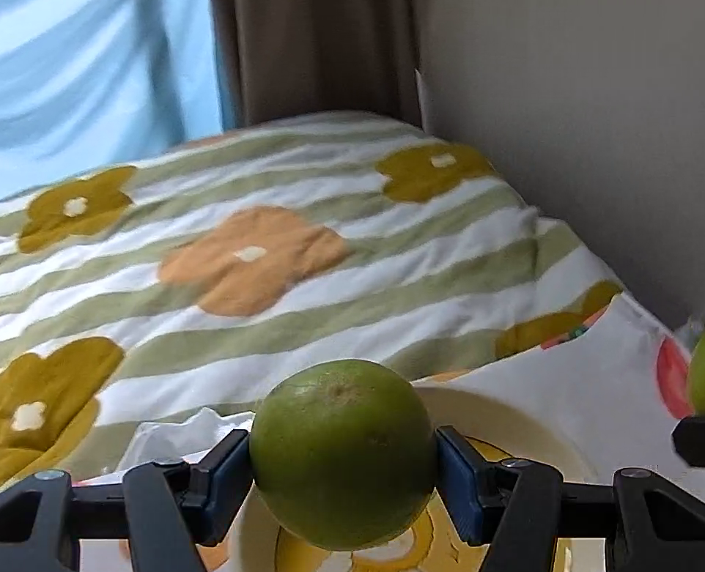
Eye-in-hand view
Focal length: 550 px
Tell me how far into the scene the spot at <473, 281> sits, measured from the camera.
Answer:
Roughly 75.4 centimetres from the viewpoint.
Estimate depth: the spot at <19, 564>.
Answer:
It's 5.8 centimetres away.
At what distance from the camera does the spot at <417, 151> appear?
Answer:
Close to 109.2 centimetres.
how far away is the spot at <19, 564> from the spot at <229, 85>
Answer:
Around 148.2 centimetres, point to point.
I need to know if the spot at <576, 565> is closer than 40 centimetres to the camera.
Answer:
yes
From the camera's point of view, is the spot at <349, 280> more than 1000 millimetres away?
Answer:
no
